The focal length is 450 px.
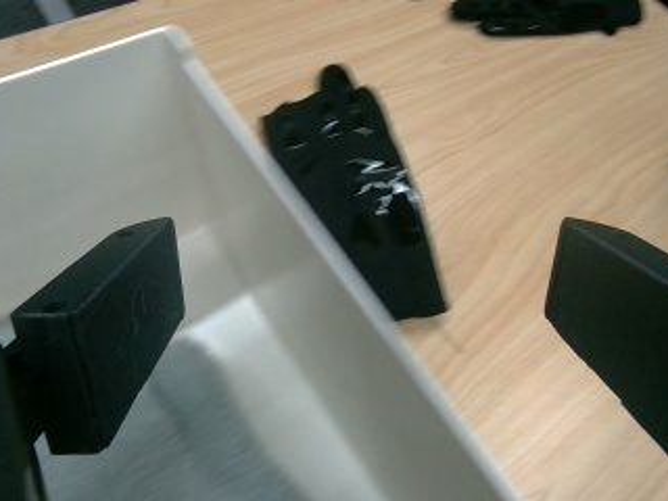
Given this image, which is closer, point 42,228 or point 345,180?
point 42,228

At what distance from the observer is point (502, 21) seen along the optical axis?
0.436 m

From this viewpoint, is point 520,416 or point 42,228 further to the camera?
point 520,416

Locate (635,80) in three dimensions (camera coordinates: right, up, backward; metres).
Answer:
(0.297, 0.167, -0.440)

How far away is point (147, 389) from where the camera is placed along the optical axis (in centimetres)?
24.4

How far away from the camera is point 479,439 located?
265mm

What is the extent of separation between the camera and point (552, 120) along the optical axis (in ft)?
1.301

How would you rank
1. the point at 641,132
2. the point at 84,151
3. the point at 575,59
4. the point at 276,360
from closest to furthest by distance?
the point at 84,151 → the point at 276,360 → the point at 641,132 → the point at 575,59

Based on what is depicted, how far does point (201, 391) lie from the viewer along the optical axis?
0.814 ft

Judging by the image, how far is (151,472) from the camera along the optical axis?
0.227m

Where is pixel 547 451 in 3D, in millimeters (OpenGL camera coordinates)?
(127, -120, -267)

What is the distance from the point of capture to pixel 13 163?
0.181 metres

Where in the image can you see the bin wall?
(312, 282)

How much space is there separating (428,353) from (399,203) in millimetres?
104

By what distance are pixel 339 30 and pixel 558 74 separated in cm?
21.2

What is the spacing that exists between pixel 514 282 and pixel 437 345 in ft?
0.252

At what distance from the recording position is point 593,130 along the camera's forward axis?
39.9cm

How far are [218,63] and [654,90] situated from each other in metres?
0.413
